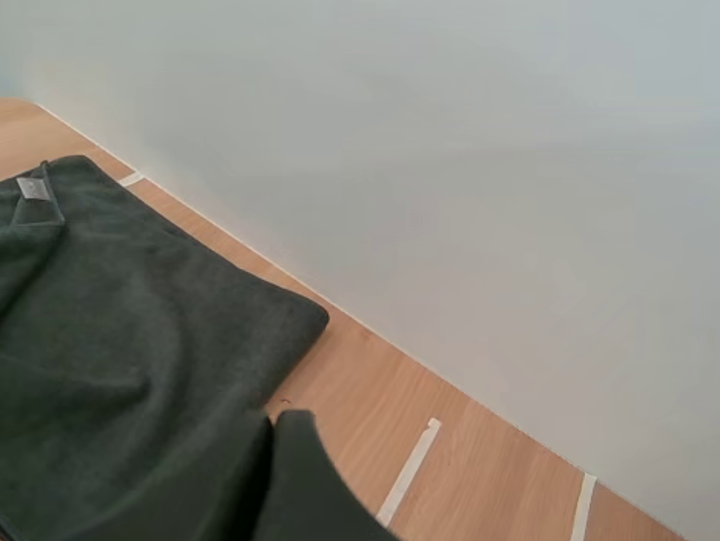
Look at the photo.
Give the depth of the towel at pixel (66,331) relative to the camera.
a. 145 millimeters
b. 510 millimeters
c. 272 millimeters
b.
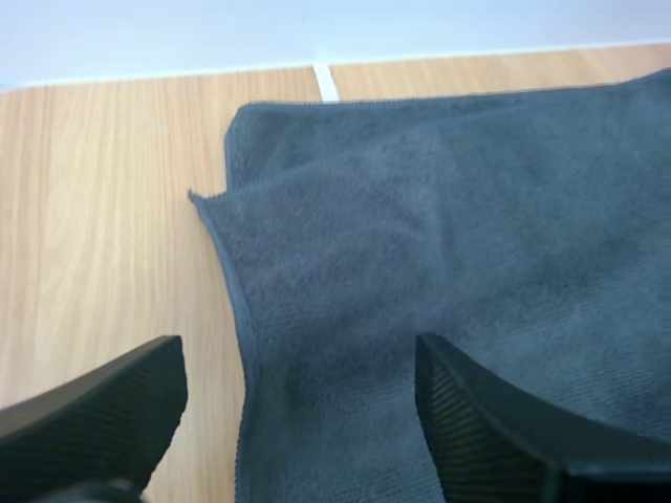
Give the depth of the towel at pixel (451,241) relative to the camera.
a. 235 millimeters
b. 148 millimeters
a.
